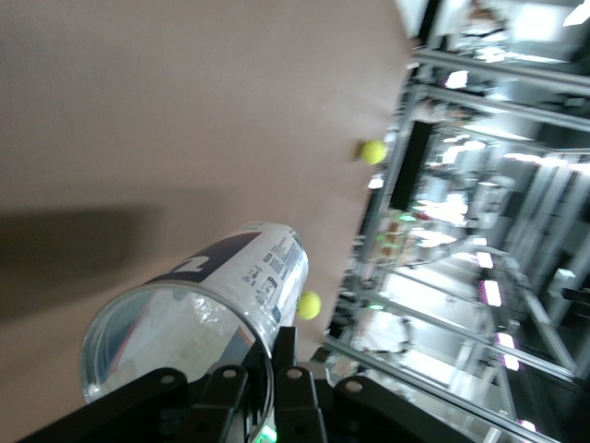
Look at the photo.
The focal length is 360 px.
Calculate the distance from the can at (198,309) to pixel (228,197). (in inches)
9.5 inches

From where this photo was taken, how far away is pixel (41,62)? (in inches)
8.0 inches

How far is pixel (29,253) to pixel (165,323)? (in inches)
4.5 inches

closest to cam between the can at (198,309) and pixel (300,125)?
the can at (198,309)

